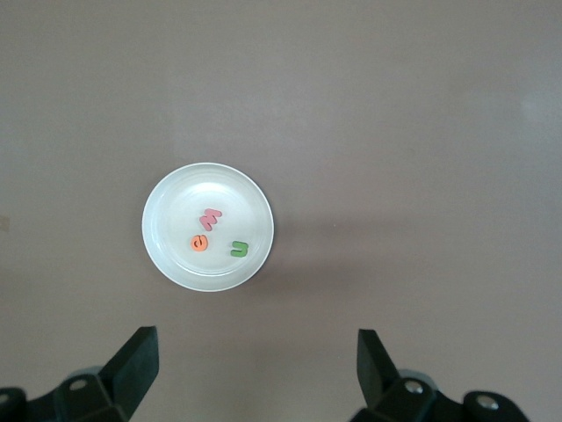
distance camera the spot at x=194, y=230
Use m. Round it. -> About 0.53 m.
The spot at x=467, y=192 closer than 1.3 m to the lens? -> Yes.
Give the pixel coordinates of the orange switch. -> Not in frame.
Find a beige plate. Give the pixel, then the depth in m. -> x=171, y=220, 0.53 m
